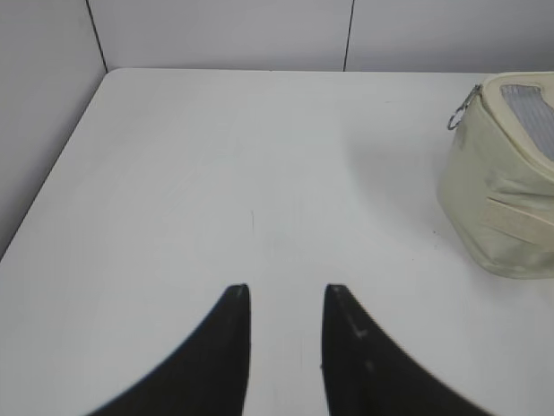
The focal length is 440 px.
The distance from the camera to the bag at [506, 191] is 14.4 inches.
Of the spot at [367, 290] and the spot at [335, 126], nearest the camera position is the spot at [367, 290].
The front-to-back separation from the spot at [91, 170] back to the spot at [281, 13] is 5.7 inches.
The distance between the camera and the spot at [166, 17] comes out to 26.6 inches.
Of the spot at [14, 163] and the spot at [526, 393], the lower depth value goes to the spot at [526, 393].
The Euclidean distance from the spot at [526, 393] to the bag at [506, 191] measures 6.2 inches.
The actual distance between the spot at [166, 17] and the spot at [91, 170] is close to 11.4 inches.
